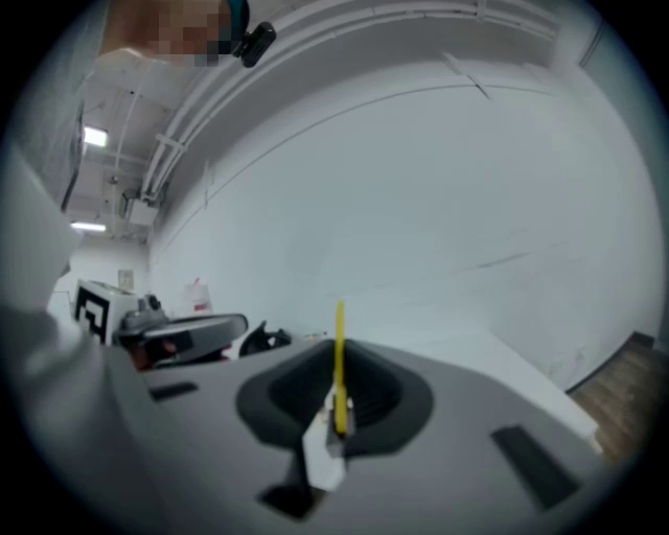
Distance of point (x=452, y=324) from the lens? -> 584 millimetres
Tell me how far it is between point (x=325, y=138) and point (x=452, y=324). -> 1189 millimetres
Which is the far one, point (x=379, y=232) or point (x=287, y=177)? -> point (x=287, y=177)
